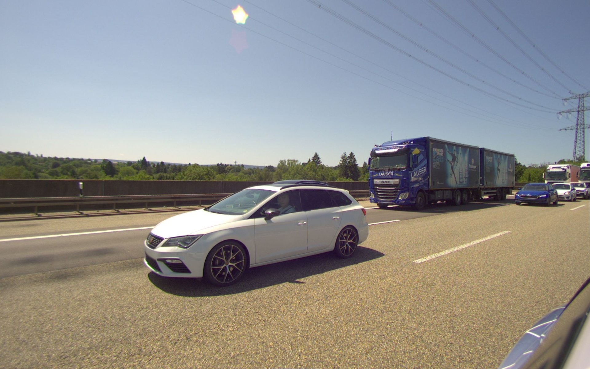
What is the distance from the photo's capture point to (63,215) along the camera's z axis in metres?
11.8

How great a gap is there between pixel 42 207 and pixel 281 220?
12714 millimetres

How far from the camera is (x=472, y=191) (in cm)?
2087

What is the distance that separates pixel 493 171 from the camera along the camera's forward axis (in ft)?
76.5

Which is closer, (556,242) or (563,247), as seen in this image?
(563,247)

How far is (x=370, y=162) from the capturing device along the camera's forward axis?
58.0ft

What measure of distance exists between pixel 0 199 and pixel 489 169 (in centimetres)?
2793

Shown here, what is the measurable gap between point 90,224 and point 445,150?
18.1m

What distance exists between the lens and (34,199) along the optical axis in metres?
11.5

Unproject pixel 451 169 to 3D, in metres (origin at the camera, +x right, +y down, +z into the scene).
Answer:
(9.81, -0.66, 18.67)

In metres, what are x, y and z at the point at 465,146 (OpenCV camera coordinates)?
(11.50, -2.18, 20.09)

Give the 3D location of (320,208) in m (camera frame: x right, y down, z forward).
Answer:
(0.54, 0.47, 5.60)

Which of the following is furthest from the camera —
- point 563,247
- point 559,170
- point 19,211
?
point 559,170

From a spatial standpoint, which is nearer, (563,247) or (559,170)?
(563,247)

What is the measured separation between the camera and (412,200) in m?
16.0

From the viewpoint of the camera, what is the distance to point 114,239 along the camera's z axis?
775 cm

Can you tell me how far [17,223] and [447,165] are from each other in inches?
808

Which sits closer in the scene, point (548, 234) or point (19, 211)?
point (548, 234)

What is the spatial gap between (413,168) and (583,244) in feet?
27.6

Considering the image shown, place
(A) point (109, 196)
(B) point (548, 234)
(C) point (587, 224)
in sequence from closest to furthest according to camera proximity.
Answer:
1. (B) point (548, 234)
2. (C) point (587, 224)
3. (A) point (109, 196)

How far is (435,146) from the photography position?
682 inches

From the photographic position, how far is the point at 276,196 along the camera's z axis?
5.15m

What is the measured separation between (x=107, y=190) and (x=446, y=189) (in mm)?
18886
